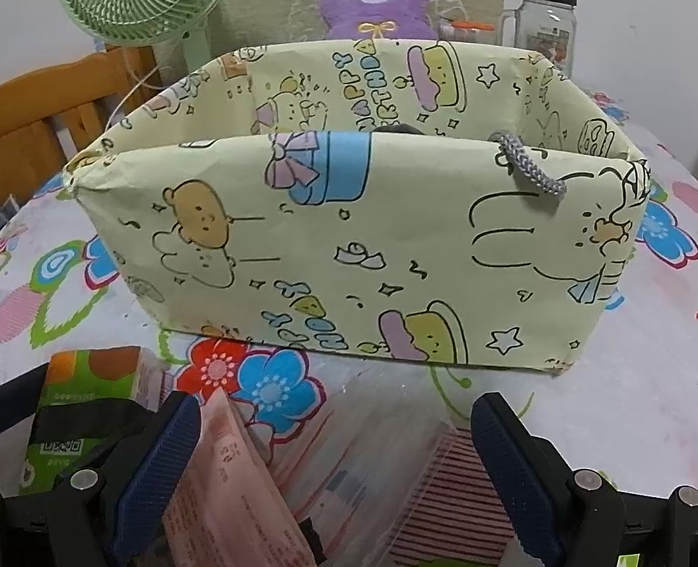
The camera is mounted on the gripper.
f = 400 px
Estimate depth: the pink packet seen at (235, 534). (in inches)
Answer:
~3.6 in
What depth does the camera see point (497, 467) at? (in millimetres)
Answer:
~92 mm
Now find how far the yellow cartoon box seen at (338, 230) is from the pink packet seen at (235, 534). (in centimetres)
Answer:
~9.2 cm
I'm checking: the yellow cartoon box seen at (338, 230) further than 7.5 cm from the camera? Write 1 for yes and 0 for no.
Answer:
1
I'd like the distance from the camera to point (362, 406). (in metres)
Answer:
~0.150 m
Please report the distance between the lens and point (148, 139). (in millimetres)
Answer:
~153 mm
